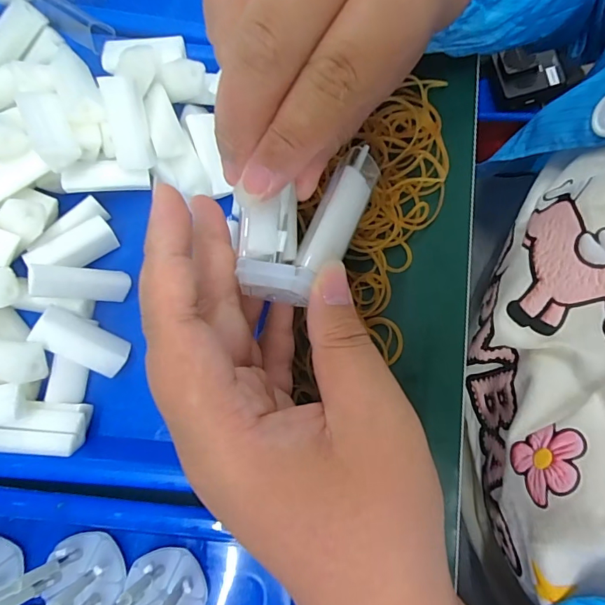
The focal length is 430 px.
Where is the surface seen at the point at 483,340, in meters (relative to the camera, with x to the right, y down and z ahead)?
(0.101, 0.021, 0.242)

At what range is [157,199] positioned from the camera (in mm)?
137

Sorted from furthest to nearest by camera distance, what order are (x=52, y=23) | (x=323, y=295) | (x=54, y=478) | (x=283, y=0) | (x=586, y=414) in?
(x=52, y=23)
(x=54, y=478)
(x=586, y=414)
(x=323, y=295)
(x=283, y=0)

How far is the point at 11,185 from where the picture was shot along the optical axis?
0.222 m

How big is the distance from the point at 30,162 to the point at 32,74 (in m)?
0.053

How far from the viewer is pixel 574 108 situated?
0.728ft

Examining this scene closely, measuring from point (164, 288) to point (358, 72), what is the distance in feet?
0.298

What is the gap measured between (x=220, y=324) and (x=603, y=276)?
0.553 feet

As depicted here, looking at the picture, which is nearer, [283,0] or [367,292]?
[283,0]

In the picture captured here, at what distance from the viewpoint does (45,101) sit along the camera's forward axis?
229 mm

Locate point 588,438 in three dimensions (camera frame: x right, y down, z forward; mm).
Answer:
(115, 55, 173)

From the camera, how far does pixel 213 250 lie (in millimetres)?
167

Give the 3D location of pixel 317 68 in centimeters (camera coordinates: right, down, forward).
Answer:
(0.5, -7.3, 13.5)

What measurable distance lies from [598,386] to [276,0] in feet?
0.654

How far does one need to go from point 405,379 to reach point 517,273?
8.0cm

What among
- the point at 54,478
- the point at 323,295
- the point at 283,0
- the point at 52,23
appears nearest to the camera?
the point at 283,0

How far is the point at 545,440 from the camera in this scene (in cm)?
18.4

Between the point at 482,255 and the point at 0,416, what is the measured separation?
14.20 inches

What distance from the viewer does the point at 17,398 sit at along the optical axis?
0.644 ft

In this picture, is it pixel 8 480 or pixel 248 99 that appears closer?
pixel 248 99

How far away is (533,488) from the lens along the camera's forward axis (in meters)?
0.181

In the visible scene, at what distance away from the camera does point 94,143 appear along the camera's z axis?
0.229m

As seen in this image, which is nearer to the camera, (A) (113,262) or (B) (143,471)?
(B) (143,471)
